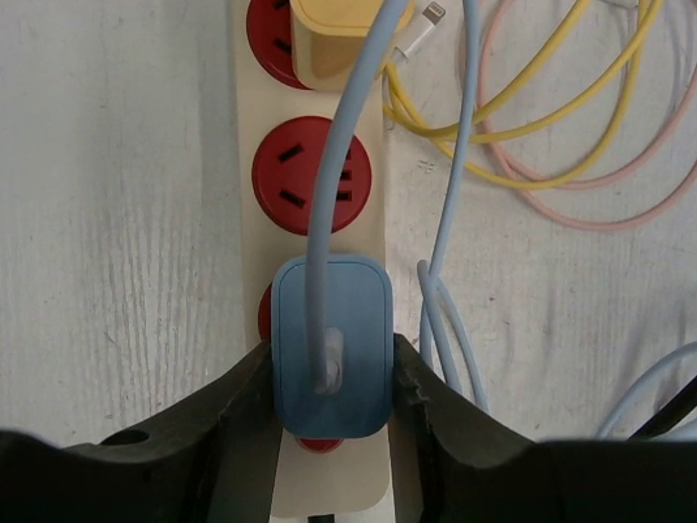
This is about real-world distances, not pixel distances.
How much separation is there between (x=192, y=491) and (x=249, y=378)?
0.127 feet

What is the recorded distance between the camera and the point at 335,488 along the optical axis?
0.542ft

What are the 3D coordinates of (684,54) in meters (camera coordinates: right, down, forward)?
(0.133, -0.082, 0.202)

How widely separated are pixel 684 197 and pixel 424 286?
116 millimetres

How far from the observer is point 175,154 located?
0.181m

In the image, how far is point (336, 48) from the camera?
0.116 m

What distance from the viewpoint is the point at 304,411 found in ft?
0.396

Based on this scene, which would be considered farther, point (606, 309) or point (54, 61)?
point (606, 309)

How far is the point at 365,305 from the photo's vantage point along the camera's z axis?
0.397 ft

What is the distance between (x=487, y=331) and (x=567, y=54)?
0.111 metres

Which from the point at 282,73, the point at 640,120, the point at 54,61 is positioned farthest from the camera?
the point at 640,120

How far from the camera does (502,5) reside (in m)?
0.191

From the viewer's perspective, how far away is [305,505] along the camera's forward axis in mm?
164

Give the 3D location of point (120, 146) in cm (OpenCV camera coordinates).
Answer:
(-7.9, -3.9, 17.9)

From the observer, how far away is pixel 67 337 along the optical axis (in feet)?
0.592

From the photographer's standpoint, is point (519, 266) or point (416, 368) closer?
point (416, 368)

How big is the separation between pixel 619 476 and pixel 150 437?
0.062 m

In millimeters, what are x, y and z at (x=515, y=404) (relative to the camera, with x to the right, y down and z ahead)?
(68, 58, 202)

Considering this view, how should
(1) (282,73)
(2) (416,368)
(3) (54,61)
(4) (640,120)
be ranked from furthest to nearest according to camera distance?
(4) (640,120) → (3) (54,61) → (1) (282,73) → (2) (416,368)

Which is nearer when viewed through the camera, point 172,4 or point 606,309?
point 172,4

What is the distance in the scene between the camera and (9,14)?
0.173 m

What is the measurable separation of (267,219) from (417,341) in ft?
0.255

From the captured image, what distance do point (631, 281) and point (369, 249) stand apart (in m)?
0.120
